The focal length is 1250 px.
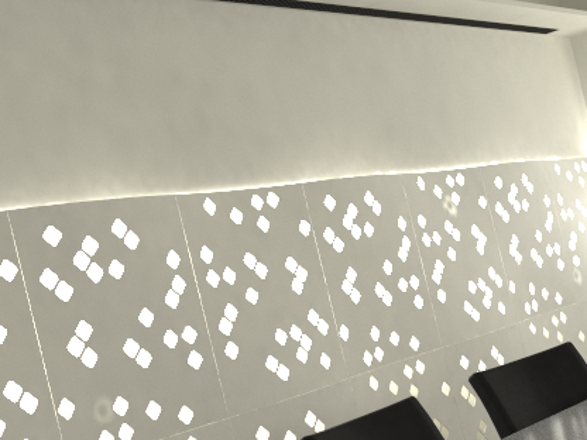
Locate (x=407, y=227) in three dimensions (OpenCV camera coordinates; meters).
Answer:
(0.41, 0.03, 4.50)

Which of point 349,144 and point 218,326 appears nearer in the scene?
point 218,326

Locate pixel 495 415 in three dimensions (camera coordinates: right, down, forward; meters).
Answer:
(0.49, 0.47, 2.96)

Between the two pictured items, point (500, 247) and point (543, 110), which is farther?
point (543, 110)

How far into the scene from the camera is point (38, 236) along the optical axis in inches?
125

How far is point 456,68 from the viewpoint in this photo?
519 cm

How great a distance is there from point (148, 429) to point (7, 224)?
66cm

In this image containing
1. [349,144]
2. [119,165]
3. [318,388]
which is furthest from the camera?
[349,144]

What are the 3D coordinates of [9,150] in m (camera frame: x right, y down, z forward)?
(-0.71, -0.17, 3.27)

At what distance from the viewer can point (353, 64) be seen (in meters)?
4.59

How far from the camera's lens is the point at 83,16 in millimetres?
3591

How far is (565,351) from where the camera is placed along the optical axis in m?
3.24

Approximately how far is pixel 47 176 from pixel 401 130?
1760mm

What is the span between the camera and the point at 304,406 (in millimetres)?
3796

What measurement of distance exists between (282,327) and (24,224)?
3.16 feet

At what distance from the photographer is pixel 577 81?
6.13 m

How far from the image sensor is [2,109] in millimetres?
3285

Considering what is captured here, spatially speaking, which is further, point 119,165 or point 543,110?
point 543,110

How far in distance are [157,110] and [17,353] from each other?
96cm

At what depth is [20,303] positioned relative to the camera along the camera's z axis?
310cm

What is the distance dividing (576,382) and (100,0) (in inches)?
67.4

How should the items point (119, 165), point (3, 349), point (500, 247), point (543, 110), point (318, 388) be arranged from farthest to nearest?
point (543, 110) > point (500, 247) > point (318, 388) > point (119, 165) > point (3, 349)

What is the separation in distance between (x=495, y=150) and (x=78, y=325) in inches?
101
